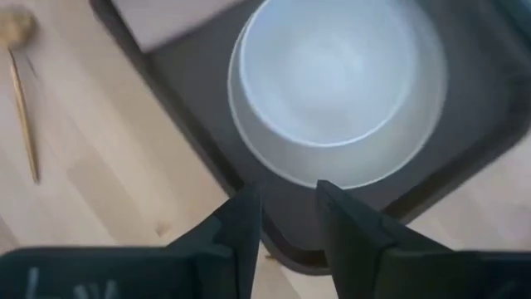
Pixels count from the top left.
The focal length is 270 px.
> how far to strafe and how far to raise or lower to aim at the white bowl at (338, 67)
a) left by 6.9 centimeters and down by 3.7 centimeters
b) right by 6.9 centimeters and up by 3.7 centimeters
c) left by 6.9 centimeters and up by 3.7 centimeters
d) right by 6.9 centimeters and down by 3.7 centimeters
b
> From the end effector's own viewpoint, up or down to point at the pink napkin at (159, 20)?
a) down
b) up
b
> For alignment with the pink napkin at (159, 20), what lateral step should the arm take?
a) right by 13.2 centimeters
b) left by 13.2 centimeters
b
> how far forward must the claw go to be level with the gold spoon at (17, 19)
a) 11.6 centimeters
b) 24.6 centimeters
b
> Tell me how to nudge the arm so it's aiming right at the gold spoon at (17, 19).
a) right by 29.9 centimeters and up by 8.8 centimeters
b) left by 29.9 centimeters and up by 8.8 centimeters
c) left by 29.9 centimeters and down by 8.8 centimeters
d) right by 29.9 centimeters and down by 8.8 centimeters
b
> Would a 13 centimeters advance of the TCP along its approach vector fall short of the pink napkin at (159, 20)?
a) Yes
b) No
a
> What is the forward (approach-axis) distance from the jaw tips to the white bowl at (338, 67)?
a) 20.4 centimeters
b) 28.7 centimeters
a
